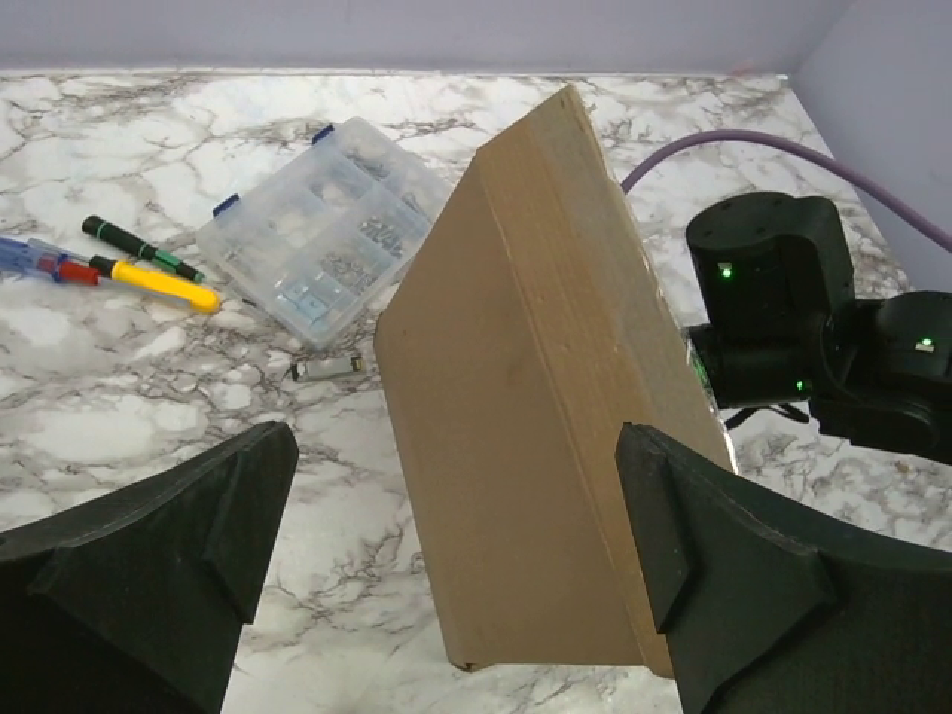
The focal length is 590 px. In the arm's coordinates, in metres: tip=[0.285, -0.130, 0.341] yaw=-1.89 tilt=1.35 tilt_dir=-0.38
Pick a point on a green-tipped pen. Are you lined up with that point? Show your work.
Green-tipped pen: at (142, 246)
Spot straight below the gripper: (351, 579)
Gap right in the image ~ -0.196 m
Gap up in the image ~ 0.249 m
Image right, in the arm's axes = (cos(yaw), sin(yaw)) = (cos(-1.89), sin(-1.89)) = (-0.314, -0.949)
Image up, in the arm's axes = (-sin(yaw), cos(yaw)) = (0.949, -0.314)
Move = gap right * image right + gap up * image up = -0.196 * (-0.314, -0.949) + 0.249 * (0.949, -0.314) = (0.298, 0.108) m
New position = tip + move = (0.285, -0.130) + (0.298, 0.108) = (0.583, -0.022) m
Distance to move = sqrt(0.298**2 + 0.108**2) = 0.317 m
Lined up (within 0.02 m)? 0.317 >= 0.02, so no
